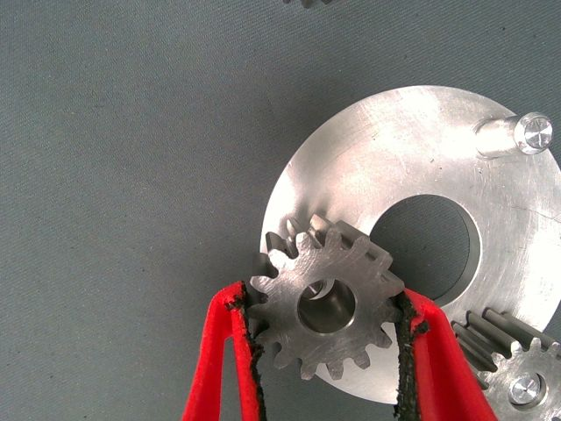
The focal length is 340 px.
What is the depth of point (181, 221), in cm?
13.7
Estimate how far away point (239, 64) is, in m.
0.131
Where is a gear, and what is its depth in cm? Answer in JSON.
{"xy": [326, 309], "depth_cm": 9.6}
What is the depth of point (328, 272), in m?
0.085
